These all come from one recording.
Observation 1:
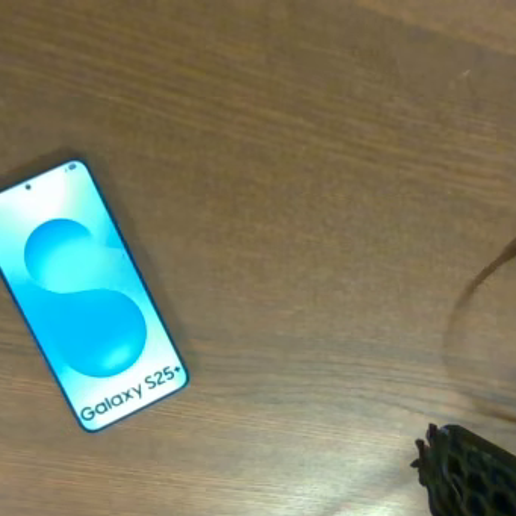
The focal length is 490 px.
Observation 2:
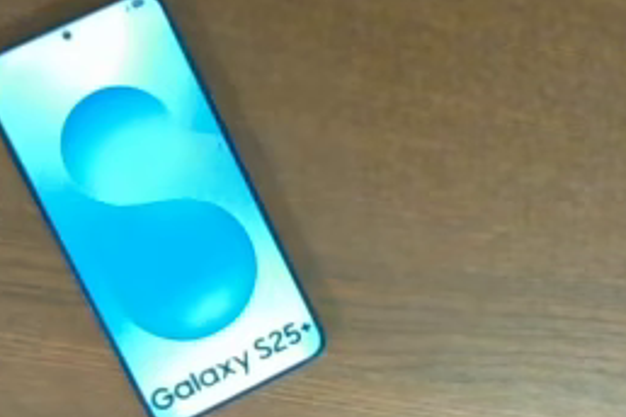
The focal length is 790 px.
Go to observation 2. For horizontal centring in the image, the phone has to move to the right.
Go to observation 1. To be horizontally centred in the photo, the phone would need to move right.
